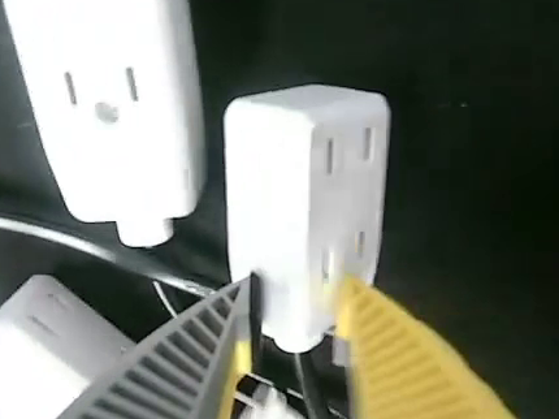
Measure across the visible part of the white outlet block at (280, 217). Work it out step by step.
Physical size ~ 3.1 cm
Edge pixels: (226, 214), (382, 223)
Size in pixels = sqrt((382 - 226)**2 + (223 - 214)**2) = 156 px
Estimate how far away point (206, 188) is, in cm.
13.0
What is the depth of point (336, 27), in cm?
11.6
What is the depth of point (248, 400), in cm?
14.4
